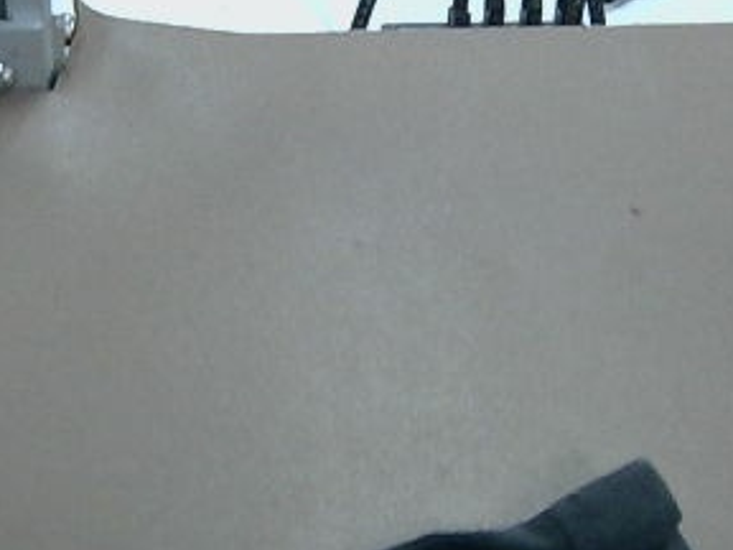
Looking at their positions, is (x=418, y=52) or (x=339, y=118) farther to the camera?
(x=418, y=52)

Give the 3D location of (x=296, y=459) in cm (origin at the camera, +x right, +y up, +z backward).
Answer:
(-1.6, -4.1, -26.2)

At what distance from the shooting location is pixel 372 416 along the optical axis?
0.273 m

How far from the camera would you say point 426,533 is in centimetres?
25.6

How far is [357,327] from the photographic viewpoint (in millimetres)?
288

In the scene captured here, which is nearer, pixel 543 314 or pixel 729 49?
pixel 543 314

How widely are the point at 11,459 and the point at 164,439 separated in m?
0.033

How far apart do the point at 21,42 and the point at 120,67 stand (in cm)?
3.6

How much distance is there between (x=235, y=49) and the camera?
1.136 feet

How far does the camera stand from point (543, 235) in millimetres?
317

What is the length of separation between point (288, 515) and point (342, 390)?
3.5 cm

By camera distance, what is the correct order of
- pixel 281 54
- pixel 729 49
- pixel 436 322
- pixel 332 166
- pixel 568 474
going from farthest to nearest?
1. pixel 729 49
2. pixel 281 54
3. pixel 332 166
4. pixel 436 322
5. pixel 568 474

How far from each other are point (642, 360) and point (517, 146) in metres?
0.077

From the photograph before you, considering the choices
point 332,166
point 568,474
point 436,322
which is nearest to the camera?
point 568,474

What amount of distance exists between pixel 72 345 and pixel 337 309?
2.53 inches

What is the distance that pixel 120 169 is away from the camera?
0.309 meters

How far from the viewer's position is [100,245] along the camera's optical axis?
0.958 feet

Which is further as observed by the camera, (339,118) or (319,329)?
(339,118)

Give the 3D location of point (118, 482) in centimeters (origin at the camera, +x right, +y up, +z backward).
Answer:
(-5.3, -4.4, -25.2)

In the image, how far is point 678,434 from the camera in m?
0.283

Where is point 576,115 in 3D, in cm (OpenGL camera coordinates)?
(6.2, 4.7, -35.1)

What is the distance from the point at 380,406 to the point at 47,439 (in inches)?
2.97

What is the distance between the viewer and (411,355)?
285 millimetres
